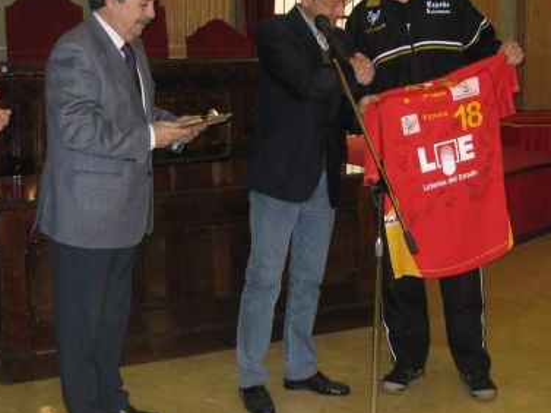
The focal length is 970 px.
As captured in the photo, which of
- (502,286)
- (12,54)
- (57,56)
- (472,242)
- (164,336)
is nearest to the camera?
(57,56)

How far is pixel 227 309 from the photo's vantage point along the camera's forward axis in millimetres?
4223

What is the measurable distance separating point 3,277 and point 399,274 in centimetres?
154

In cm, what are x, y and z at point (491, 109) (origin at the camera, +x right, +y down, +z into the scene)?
(76, -34, 340)

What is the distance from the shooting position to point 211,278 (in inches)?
165

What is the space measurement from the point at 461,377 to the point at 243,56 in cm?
361

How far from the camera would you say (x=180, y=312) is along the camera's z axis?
162 inches

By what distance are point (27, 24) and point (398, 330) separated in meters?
4.32

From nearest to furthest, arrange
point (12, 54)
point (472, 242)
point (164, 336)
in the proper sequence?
point (472, 242) → point (164, 336) → point (12, 54)

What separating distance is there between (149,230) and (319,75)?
75 centimetres

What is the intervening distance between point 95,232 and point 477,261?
52.8 inches

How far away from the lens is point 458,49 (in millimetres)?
3465

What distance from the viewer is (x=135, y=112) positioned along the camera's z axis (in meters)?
3.03

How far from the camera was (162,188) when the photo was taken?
4150 millimetres

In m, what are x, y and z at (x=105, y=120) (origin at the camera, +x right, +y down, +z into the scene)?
(-0.50, -0.25, 2.88)

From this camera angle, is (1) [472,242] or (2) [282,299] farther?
(2) [282,299]

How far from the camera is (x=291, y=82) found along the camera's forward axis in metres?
3.18

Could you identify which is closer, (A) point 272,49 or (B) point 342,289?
(A) point 272,49

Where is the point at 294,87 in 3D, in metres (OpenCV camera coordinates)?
(0.06, -0.39, 3.18)

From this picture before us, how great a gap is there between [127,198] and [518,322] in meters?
2.32

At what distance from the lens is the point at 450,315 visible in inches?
143

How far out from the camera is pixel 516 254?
6.02 metres

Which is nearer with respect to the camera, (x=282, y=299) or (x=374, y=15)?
(x=374, y=15)
